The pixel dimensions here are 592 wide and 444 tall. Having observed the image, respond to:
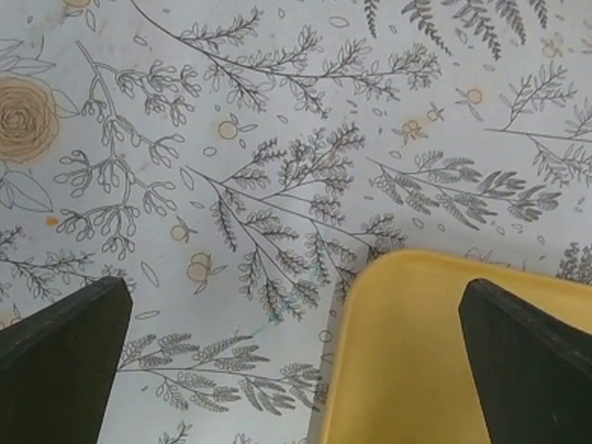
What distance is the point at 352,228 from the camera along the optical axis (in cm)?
29.4

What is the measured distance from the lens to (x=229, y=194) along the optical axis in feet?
0.927

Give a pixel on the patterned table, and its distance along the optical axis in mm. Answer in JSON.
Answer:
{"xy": [199, 76], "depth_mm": 284}

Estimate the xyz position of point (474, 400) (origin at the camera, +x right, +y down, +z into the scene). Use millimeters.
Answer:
(91, 91, 297)

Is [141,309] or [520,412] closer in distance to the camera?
[520,412]

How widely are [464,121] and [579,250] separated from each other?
96mm

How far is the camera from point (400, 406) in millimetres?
288

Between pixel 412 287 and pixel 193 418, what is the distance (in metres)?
0.122

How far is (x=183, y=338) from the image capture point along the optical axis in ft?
0.894

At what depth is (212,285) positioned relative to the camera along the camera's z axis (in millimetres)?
277

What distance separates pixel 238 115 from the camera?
287 mm

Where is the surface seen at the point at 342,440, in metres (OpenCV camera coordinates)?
(0.022, 0.104, 0.280)

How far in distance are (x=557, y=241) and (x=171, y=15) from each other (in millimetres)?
233

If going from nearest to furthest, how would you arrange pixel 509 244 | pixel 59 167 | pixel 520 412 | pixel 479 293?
pixel 520 412, pixel 479 293, pixel 59 167, pixel 509 244

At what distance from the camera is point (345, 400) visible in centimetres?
28.2

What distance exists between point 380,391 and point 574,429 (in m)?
0.203

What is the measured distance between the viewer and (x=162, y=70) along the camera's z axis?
0.281 m

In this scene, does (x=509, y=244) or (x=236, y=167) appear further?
(x=509, y=244)
